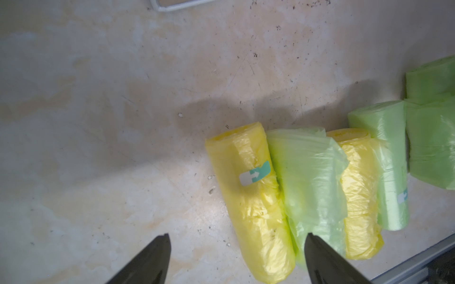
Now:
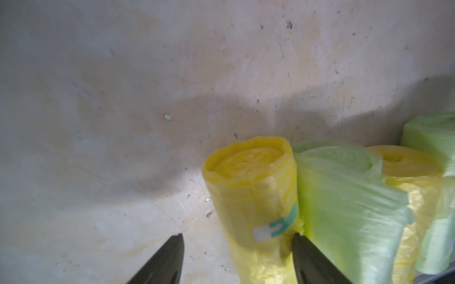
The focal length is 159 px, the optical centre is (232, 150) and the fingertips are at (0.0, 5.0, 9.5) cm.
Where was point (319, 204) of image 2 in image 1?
[283, 158]
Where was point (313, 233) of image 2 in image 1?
[283, 180]
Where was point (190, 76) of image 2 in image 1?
[195, 88]
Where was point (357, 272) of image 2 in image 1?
[311, 194]
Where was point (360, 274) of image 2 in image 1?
[313, 195]
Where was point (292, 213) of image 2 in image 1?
[266, 166]
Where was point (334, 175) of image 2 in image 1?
[289, 137]
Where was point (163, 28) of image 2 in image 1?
[178, 61]
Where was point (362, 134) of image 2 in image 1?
[320, 123]
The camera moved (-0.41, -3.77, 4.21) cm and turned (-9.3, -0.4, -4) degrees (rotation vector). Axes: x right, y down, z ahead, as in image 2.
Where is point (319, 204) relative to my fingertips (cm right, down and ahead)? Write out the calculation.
In image 1: (283, 158)
Lens distortion: small
Without the rotation = (283, 158) rotated by (9.3, 0.4, 4) degrees = (285, 136)
Disparity in y = 136 − 204 = -68 px
Pixels from centre = 136 − 150 = -14 px
Depth = (focal length × move down − pixels from centre × move ahead) ÷ disparity = (159 × (-3.77) − (-14) × 4.21) ÷ (-68) = (-599.43 − (-58.94)) ÷ (-68) = -540.49 ÷ (-68) = 7.9 cm
Right of the camera ≈ 4.3 cm
Down from the camera ≈ 2.5 cm
From the fingertips = (right, down, depth) − fingertips = (4.3, 2.5, 7.9) − (0.0, 5.0, 9.5) = (4.3, -2.5, -1.6) cm
Between the fingers? no
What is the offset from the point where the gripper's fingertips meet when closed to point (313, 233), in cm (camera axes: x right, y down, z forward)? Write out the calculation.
In image 1: (283, 180)
Lens distortion: small
Without the rotation = (283, 180) rotated by (9.3, 0.4, 4) degrees = (282, 157)
Disparity in y = 157 − 233 = -76 px
Pixels from centre = 157 − 150 = 7 px
Depth = (focal length × move down − pixels from centre × move ahead) ÷ disparity = (159 × (-3.77) − 7 × 4.21) ÷ (-76) = (-599.43 − 29.47) ÷ (-76) = -628.9 ÷ (-76) = 8.3 cm
Right of the camera ≈ 4.2 cm
Down from the camera ≈ 4.0 cm
From the fingertips = (right, down, depth) − fingertips = (4.2, 4.0, 8.3) − (0.0, 5.0, 9.5) = (4.2, -1.0, -1.2) cm
Between the fingers? maybe
